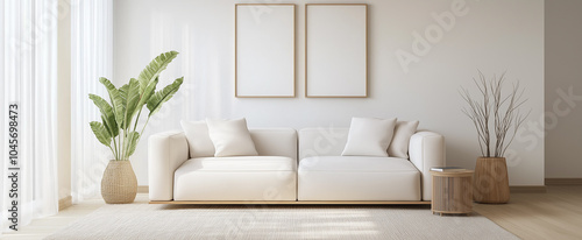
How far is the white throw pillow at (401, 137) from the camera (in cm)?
540.4
